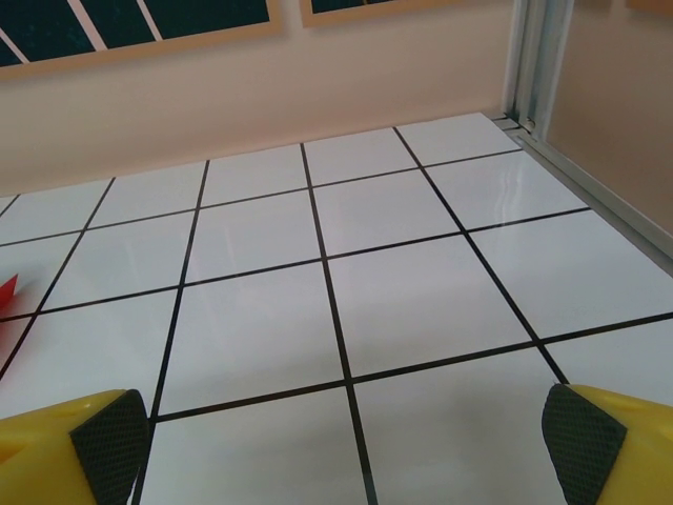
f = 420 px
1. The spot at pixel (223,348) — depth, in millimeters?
Somewhere near 239 mm.
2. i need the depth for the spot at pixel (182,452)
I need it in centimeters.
That's 19.3 cm.
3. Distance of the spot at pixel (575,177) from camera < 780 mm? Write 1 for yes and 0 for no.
1
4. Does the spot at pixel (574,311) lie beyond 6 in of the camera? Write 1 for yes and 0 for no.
1
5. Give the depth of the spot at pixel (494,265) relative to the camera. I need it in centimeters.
26.4 cm or so.
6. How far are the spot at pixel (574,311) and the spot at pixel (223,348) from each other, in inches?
Approximately 7.8 in.
